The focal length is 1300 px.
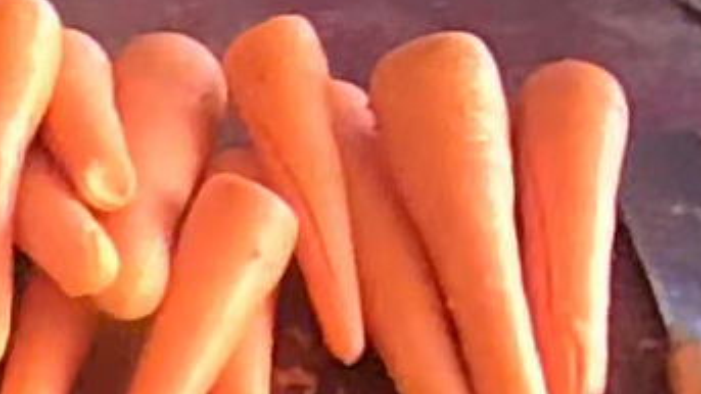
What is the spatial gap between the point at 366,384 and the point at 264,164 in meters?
0.119

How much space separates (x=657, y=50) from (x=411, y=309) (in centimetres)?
29.8

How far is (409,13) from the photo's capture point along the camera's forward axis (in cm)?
84.0

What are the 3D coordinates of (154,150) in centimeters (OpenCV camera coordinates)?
(-9.5, -2.3, 62.0)

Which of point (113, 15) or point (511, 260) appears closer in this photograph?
point (511, 260)

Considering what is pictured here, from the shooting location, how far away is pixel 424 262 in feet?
2.001

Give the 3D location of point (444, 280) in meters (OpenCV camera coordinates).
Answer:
(0.043, 0.039, 0.603)

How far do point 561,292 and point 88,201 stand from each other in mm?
225

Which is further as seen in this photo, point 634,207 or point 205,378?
point 634,207

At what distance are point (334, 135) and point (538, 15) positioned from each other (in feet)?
0.835

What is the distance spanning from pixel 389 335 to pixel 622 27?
32.3 centimetres

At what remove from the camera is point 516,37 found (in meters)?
0.820

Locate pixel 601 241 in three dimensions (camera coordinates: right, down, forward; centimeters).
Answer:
(12.1, 2.2, 64.4)

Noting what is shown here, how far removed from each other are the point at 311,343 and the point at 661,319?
0.172m

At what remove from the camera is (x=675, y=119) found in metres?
0.758

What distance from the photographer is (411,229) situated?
617 millimetres

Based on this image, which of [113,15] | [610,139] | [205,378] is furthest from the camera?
[113,15]

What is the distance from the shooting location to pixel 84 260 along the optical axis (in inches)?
20.01

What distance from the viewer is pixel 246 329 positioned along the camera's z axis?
564 mm

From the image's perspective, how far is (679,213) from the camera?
2.313ft

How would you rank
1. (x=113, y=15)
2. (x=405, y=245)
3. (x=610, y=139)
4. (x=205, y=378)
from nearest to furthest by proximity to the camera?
(x=205, y=378)
(x=405, y=245)
(x=610, y=139)
(x=113, y=15)

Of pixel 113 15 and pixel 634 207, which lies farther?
pixel 113 15

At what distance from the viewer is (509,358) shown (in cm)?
58.3
